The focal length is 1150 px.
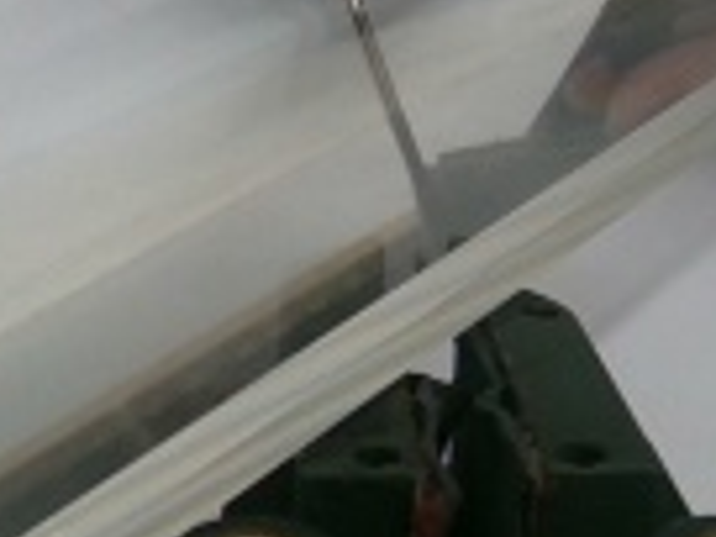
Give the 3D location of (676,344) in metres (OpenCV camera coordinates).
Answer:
(0.082, 0.020, 0.298)

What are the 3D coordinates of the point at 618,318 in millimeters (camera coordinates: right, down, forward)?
(68, 14, 303)

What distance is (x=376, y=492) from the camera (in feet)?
0.263

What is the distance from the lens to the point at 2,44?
0.367m

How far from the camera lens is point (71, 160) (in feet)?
1.068

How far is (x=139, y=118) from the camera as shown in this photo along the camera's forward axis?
34.6cm

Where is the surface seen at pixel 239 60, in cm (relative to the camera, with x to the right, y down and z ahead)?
(-3.9, -6.7, 37.6)

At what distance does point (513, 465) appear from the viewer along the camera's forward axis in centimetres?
8.2

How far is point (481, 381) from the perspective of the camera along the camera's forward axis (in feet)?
0.310

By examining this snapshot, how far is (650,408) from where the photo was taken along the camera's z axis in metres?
0.279

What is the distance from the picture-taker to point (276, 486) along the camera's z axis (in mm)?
87

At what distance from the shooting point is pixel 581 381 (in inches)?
3.57
